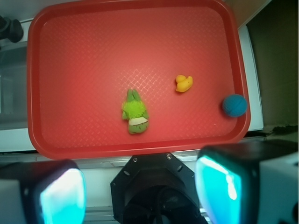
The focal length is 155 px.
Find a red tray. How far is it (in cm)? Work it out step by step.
Pixel: (140, 46)
Opposite edges: (26, 81), (244, 72)
Apparent size = √((244 - 26)² + (81 - 72)²) = 218 px
Real size ≈ 41.4 cm
Depth = focal length · real size / apparent size = 155 · 41.4 / 218 = 29.4 cm
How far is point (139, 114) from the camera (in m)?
0.270
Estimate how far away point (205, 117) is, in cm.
29.3
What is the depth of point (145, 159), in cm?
26.9
